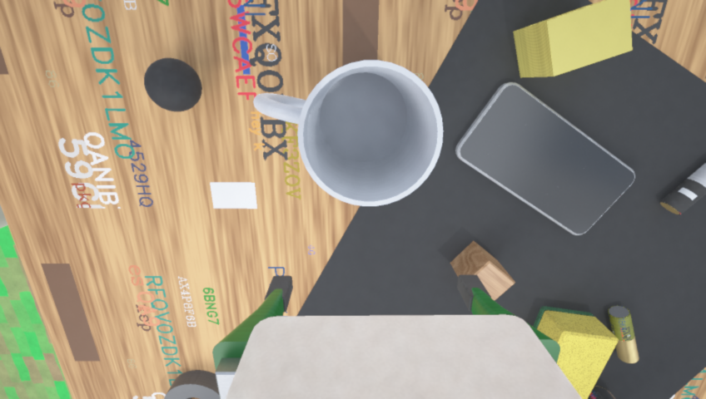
Question: hey which is further back, the ball at (172, 85) or the sponge at (578, 344)
Answer: sponge

Question: I'd like the distance from the camera to the phone at (544, 160). Report lengths in cm. Leave out the unit.
Answer: 29.1

Question: Estimate the real-world distance between the battery at (686, 193) and the mug at (365, 131). Report lengths in cm. Leave out the unit.
Answer: 29.2

